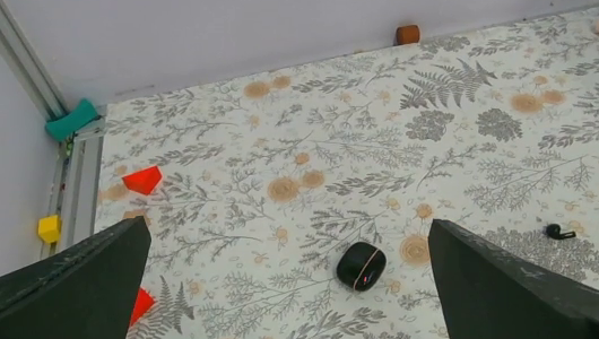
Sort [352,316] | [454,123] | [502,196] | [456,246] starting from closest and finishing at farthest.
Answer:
[456,246] → [352,316] → [502,196] → [454,123]

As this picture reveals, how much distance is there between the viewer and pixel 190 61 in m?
0.753

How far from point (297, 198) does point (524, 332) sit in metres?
0.523

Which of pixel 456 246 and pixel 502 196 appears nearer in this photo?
pixel 456 246

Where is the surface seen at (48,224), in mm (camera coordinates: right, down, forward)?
(-337, 73, 643)

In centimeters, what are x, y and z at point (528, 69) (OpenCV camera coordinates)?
(33.8, -14.8, 72.0)

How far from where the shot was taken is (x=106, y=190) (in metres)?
0.647

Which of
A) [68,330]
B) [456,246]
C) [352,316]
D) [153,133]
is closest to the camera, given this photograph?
[68,330]

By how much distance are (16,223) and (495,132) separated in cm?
62.7

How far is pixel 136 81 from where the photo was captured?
0.758m

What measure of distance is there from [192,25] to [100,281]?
65.1cm

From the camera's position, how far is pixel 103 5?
659 mm

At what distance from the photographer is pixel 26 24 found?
25.73 inches

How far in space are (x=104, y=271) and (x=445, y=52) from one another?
73.6 centimetres

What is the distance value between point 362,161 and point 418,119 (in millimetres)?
109

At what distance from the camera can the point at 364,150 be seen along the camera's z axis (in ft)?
2.128

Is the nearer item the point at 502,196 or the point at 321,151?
the point at 502,196

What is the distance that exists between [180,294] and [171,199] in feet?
0.453

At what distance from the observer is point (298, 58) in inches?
31.12

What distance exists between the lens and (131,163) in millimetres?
676

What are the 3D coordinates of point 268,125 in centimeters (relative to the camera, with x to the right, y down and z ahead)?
(-4.5, -6.2, 69.6)

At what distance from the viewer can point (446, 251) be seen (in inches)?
5.18

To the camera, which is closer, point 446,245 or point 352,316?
point 446,245
